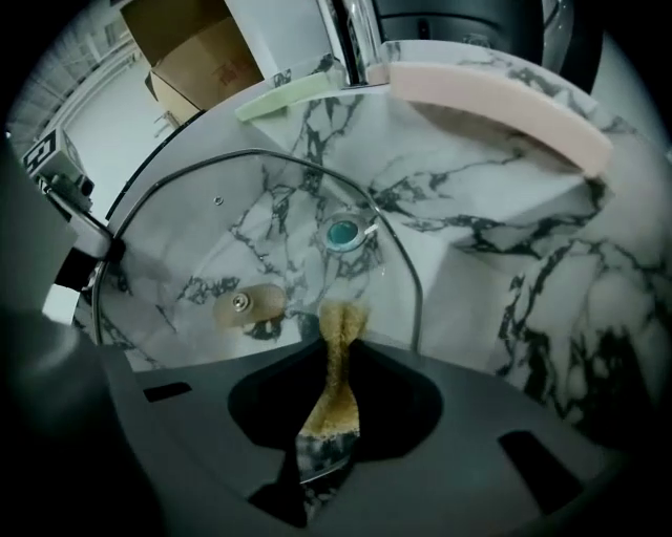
Between the spot at pixel x=437, y=353 and the drain at x=342, y=232, the one lying at greater depth is the drain at x=342, y=232.
As far as I can tell, the spot at pixel x=354, y=300 is 15 centimetres from the camera.
A string stretched from the spot at pixel x=243, y=351 to the drain at x=342, y=232 would measure 18 centimetres.
Relative to the camera, the spot at pixel x=243, y=351 sits at a depth of 15 centimetres.
When the spot at pixel x=460, y=290 and the spot at pixel x=245, y=340 are compared by distance to the camera, the closer is the spot at pixel x=460, y=290.
